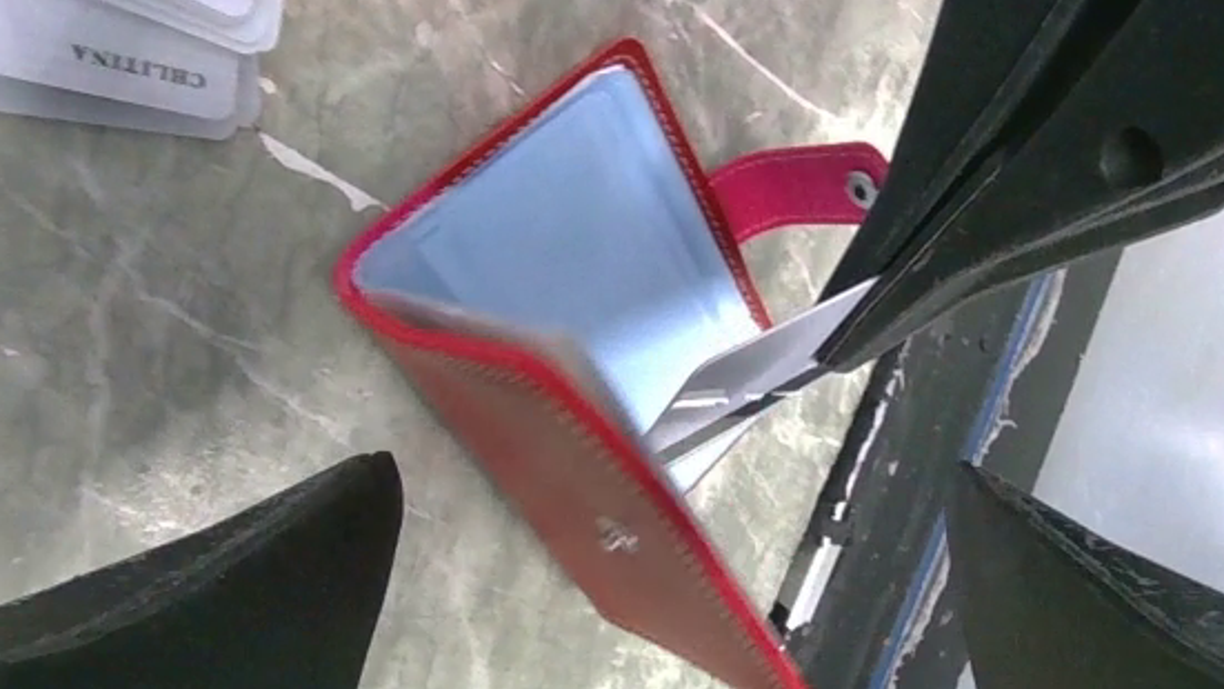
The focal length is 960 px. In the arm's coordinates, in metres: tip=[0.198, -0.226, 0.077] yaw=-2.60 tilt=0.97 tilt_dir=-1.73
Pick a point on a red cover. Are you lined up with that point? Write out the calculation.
Red cover: at (680, 592)
Spot straight below the gripper: (458, 405)
Gap right in the image ≈ 0.010 m
Gap up in the image ≈ -0.025 m
Image right, in the arm's axes = (cos(yaw), sin(yaw)) = (cos(-2.60), sin(-2.60)) = (-0.857, -0.516)
Image up, in the arm's axes = (-sin(yaw), cos(yaw)) = (0.516, -0.857)
Move = gap right · image right + gap up · image up = 0.010 · (-0.857, -0.516) + (-0.025) · (0.516, -0.857) = (-0.021, 0.016) m
Goal = tip + move = (0.198, -0.226) + (-0.021, 0.016) = (0.177, -0.210) m
Length of the move = √((-0.021)² + 0.016²) = 0.026 m
Lined up (within 0.02 m)? 0.026 ≥ 0.02, so no
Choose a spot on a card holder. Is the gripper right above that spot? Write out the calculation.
Card holder: at (569, 236)
Spot straight below the gripper: (458, 405)
Gap right in the image ≈ 0.030 m
Gap up in the image ≈ 0.033 m
Image right, in the arm's axes = (cos(yaw), sin(yaw)) = (cos(-2.60), sin(-2.60)) = (-0.857, -0.516)
Image up, in the arm's axes = (-sin(yaw), cos(yaw)) = (0.516, -0.857)
Move = gap right · image right + gap up · image up = 0.030 · (-0.857, -0.516) + 0.033 · (0.516, -0.857) = (-0.009, -0.044) m
Goal = tip + move = (0.198, -0.226) + (-0.009, -0.044) = (0.189, -0.270) m
Length of the move = √((-0.009)² + (-0.044)²) = 0.045 m
Lined up (within 0.02 m)? 0.045 ≥ 0.02, so no
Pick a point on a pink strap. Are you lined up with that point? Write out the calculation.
Pink strap: at (805, 185)
Spot straight below the gripper: (458, 405)
Gap right in the image ≈ 0.088 m
Gap up in the image ≈ 0.044 m
Image right, in the arm's axes = (cos(yaw), sin(yaw)) = (cos(-2.60), sin(-2.60)) = (-0.857, -0.516)
Image up, in the arm's axes = (-sin(yaw), cos(yaw)) = (0.516, -0.857)
Move = gap right · image right + gap up · image up = 0.088 · (-0.857, -0.516) + 0.044 · (0.516, -0.857) = (-0.053, -0.083) m
Goal = tip + move = (0.198, -0.226) + (-0.053, -0.083) = (0.145, -0.309) m
Length of the move = √((-0.053)² + (-0.083)²) = 0.098 m
Lined up (within 0.02 m)? 0.098 ≥ 0.02, so no
